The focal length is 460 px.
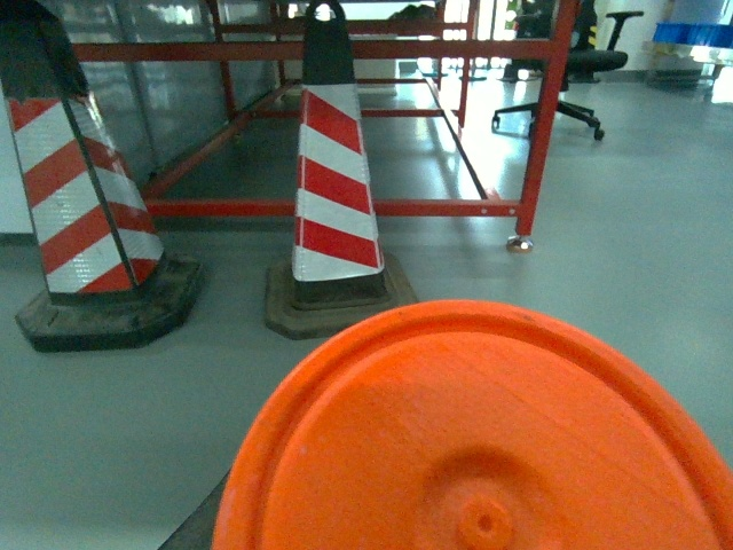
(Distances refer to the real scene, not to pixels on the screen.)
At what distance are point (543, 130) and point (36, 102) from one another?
1145 millimetres

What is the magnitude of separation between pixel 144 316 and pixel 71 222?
0.245 m

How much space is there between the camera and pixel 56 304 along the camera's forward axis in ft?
3.407

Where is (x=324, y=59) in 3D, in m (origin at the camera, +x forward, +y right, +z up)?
(0.899, -0.101, 0.443)

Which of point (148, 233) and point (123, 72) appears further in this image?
point (123, 72)

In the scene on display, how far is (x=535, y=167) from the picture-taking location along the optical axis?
1286 millimetres

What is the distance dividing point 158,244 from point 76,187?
0.255 m

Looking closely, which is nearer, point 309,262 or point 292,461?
point 292,461

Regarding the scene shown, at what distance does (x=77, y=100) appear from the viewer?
90.6cm

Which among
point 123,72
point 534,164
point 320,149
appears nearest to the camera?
point 320,149

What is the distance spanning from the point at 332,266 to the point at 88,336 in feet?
1.796

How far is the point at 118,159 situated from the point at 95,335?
0.391 meters

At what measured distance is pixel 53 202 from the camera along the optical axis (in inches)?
37.18

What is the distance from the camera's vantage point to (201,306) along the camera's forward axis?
3.851 feet

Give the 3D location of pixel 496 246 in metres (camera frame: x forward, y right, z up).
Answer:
(1.448, 0.375, 0.122)

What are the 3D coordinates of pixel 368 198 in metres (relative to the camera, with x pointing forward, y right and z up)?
(1.021, -0.018, 0.192)

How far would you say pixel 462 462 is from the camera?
0.277 feet

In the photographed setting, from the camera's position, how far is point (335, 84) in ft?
3.016

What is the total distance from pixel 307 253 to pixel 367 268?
14.3 cm

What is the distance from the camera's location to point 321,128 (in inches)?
37.29

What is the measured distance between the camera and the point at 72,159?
914 millimetres

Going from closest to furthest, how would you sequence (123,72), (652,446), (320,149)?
(652,446), (320,149), (123,72)

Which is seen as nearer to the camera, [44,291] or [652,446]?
[652,446]
